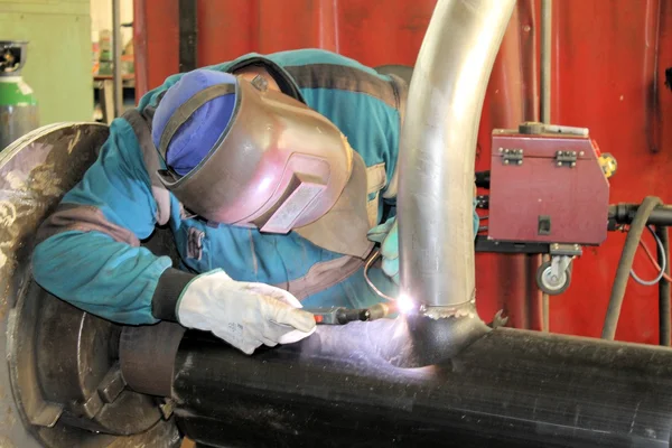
What's the depth of the welder in this frame?
A: 1.6 ft
B: 3.9 ft
C: 2.5 ft
D: 6.0 ft
Answer: D
Looking at this photo, what's the depth of the welding torch near (x=361, y=311)?
A: 3.6 ft
B: 5.6 ft
C: 2.3 ft
Answer: B
distance from camera to the welding helmet?
A: 14.8 ft
B: 23.5 ft
C: 5.9 ft
D: 9.3 ft
Answer: C
please estimate depth for the white welding glove near (x=243, y=311)
A: 14.7 ft
B: 9.2 ft
C: 5.8 ft
D: 23.5 ft
Answer: C
camera to the spot at pixel (x=57, y=206) distance pls
A: 4.1 ft
B: 2.6 ft
C: 6.4 ft
D: 10.2 ft
Answer: C
How far away from the viewer does the spot at pixel (x=487, y=336) sit?
A: 9.4 ft
B: 5.3 ft
Answer: B
depth of the spot at pixel (x=591, y=192)
A: 5.0 ft
B: 3.1 ft
C: 1.9 ft
D: 8.0 ft
Answer: D
depth of the spot at pixel (x=50, y=323)
A: 9.4 ft
B: 6.3 ft
Answer: B
